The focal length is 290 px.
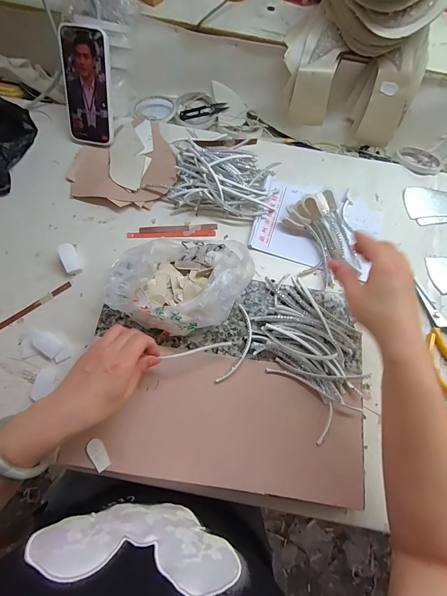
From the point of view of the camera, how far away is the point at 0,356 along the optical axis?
419mm

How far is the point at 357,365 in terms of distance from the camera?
41.5 centimetres

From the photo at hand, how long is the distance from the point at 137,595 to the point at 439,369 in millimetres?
458

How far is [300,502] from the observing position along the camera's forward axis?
364 mm

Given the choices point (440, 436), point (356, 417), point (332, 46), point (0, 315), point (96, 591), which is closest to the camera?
point (96, 591)

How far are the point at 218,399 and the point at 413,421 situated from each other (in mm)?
223

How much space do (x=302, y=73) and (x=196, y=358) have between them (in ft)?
1.707

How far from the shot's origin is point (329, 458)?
1.208ft

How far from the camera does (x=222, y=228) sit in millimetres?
510

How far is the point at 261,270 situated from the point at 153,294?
18.3 cm

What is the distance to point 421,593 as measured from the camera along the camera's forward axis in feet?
0.861

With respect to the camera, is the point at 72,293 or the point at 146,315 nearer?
the point at 146,315

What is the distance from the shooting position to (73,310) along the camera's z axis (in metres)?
0.451

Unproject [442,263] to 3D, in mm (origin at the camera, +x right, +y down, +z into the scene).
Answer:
(374, -59, 502)

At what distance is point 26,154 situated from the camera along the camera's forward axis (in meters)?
0.544

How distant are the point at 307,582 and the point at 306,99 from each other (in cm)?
131.2

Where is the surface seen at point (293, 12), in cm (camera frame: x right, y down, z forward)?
(13.7, -55.7, 57.5)

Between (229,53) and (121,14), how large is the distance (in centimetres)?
20.3

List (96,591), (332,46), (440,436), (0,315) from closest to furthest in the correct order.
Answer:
(96,591), (440,436), (0,315), (332,46)

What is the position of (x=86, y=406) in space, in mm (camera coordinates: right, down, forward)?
(-137, 108, 293)

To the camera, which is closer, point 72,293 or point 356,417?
point 356,417

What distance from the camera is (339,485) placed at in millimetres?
361
